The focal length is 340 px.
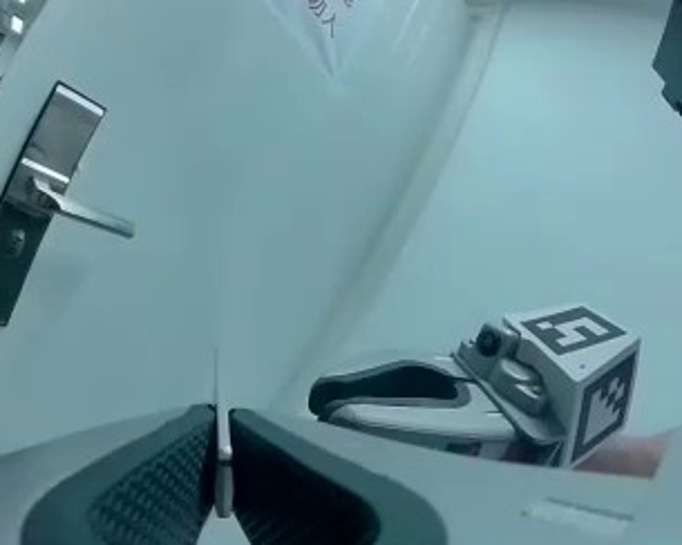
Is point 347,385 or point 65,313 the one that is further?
point 65,313

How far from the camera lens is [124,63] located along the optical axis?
0.995 ft

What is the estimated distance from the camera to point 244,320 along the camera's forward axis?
0.673 metres

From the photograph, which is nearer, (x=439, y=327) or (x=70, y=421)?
(x=70, y=421)

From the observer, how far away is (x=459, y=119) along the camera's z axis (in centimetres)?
92.7

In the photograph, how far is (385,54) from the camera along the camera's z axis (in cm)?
67.6

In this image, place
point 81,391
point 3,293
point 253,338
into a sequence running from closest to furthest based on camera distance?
point 3,293 < point 81,391 < point 253,338

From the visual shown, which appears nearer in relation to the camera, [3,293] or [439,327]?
[3,293]

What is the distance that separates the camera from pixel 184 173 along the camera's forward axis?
1.427 ft

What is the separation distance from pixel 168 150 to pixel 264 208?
21.6cm

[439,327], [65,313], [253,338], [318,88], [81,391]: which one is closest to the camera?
[65,313]

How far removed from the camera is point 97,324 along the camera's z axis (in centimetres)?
41.8

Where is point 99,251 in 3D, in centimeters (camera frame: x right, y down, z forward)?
(-32.3, -2.6, 37.8)

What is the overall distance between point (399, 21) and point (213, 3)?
1.559ft

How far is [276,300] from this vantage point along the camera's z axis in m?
0.725

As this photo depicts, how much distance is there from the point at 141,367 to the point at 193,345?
107 mm

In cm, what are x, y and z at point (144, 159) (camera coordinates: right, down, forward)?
(-25.3, -15.3, 37.8)

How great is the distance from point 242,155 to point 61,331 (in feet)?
1.307

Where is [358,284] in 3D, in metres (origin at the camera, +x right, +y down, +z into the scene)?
(0.049, 0.033, 0.940)

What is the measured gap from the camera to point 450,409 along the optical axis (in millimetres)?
195

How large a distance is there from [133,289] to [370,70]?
628mm

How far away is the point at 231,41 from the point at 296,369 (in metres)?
0.800

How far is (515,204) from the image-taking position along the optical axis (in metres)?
0.842
